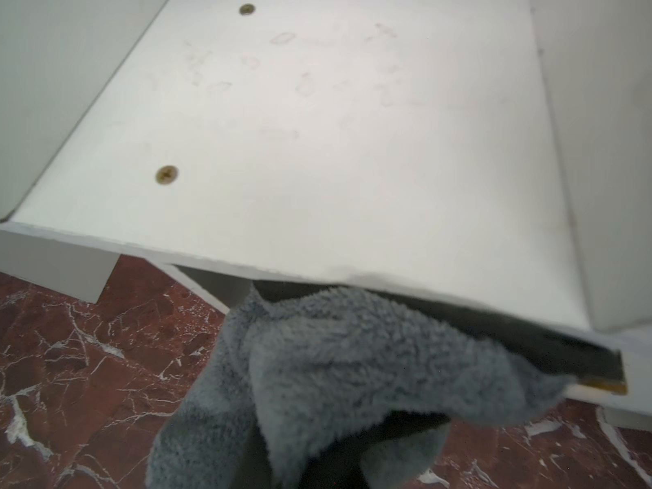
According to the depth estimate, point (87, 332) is 31.1 cm from the camera.
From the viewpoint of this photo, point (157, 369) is 29.5 cm away.
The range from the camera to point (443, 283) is 7.6 cm.
